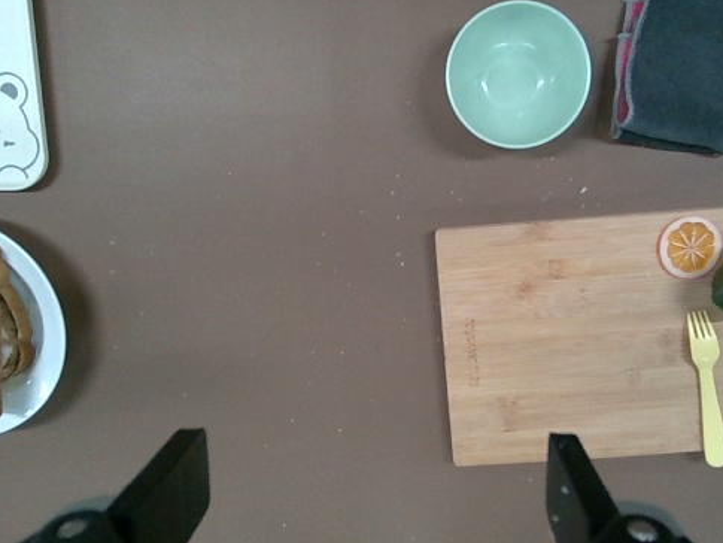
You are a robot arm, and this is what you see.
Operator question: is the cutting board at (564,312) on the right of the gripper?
Yes.

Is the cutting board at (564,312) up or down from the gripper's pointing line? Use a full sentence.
In the gripper frame, the vertical direction toward the cutting board at (564,312) is down.

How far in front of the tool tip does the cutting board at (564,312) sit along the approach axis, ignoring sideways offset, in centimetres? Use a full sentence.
Depth-wise, along the approach, the cutting board at (564,312) lies in front of the fingers by 37.6 cm.

